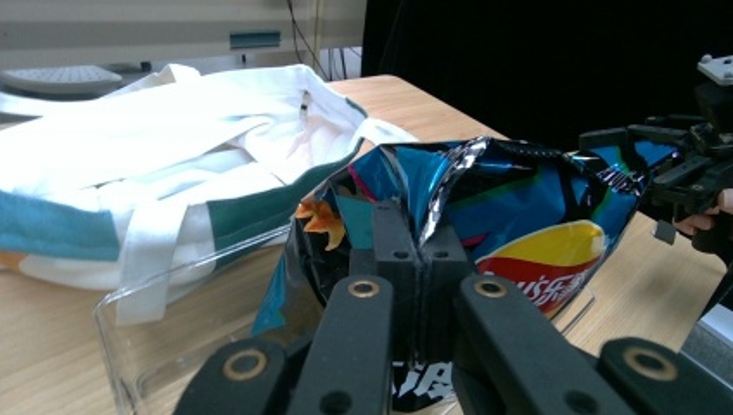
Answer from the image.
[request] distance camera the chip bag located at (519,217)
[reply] Around 12.2 cm
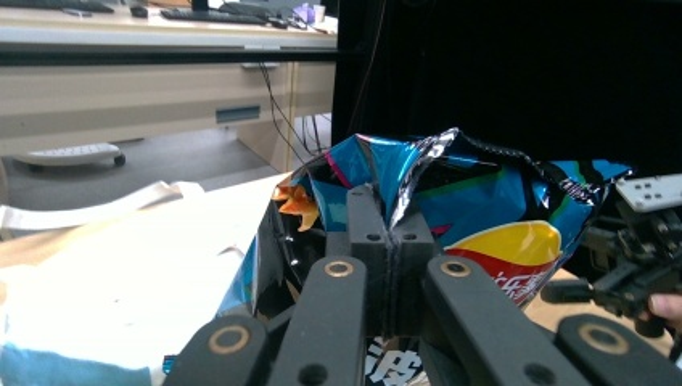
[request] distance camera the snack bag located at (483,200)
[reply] Around 11.7 cm
